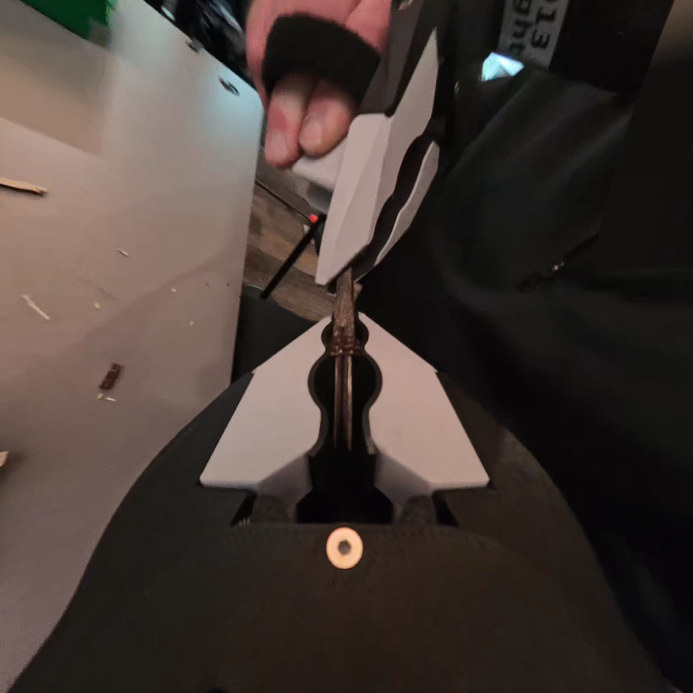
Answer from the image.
The spot at (587, 63) — depth? Tell me briefly.
13.1 cm.
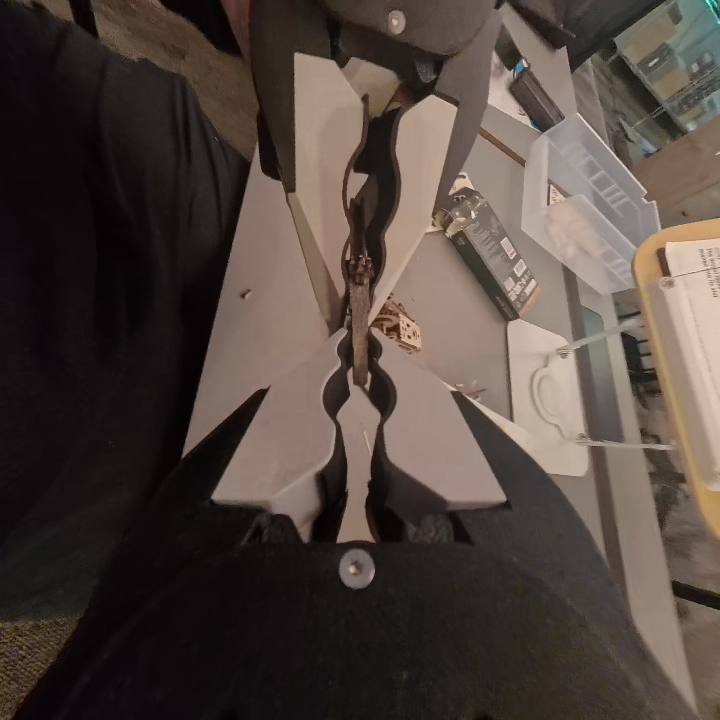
The spot at (285, 305) — depth? Tell me briefly.
30.2 cm.
